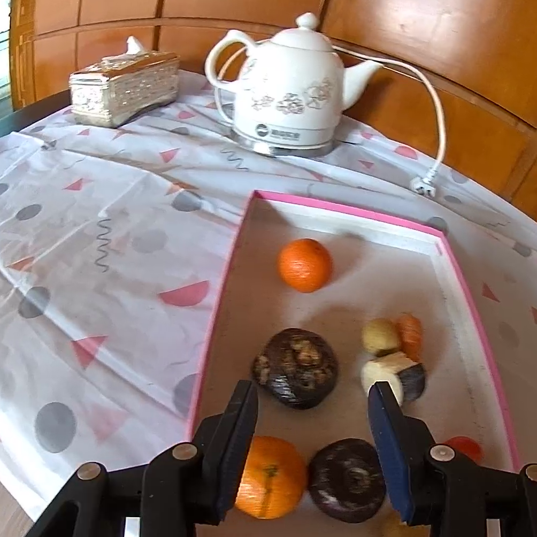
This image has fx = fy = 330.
1. Would the smaller orange located at 303,261 need a longer hook than the white kettle to pull it in to the camera?
No.
2. If a photographer sorted just the smaller orange located at 303,261 and the white kettle into near and far layers, would the smaller orange located at 303,261 go in the background or the foreground?
The foreground.
